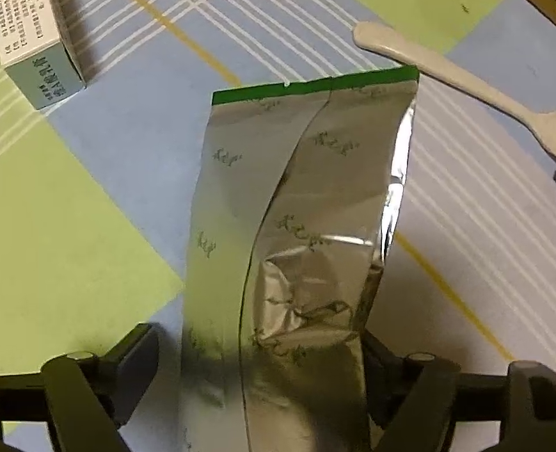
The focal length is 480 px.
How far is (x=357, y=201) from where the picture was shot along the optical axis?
11.5 cm

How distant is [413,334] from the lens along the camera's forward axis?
16.6 cm

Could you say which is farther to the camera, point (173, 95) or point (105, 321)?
point (173, 95)

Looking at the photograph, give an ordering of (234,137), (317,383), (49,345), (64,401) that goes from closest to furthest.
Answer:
1. (64,401)
2. (317,383)
3. (234,137)
4. (49,345)

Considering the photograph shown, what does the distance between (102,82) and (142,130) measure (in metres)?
0.031

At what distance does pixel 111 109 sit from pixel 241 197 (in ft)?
0.298

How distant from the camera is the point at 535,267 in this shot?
6.87 inches

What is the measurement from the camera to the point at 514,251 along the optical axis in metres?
0.176

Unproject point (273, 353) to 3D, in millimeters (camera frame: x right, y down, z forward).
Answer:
(-1, 28, 102)

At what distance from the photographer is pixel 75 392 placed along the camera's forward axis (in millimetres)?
79

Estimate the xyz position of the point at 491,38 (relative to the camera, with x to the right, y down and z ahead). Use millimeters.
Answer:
(105, -90, 204)

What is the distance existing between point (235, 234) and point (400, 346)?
8.1 cm

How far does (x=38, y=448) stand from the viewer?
0.146 metres

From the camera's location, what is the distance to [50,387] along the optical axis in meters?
0.079

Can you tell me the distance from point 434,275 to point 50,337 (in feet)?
0.474

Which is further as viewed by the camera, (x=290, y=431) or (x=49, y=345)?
(x=49, y=345)

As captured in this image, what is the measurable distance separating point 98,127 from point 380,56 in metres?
0.124

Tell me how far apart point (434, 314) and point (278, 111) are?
94 millimetres

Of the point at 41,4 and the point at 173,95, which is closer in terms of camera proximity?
the point at 41,4

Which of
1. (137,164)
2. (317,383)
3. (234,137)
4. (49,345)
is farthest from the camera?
(137,164)

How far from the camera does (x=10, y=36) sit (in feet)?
0.492

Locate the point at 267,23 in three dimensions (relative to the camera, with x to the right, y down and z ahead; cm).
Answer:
(-0.4, -9.0, 19.8)

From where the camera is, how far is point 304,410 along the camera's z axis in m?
0.098
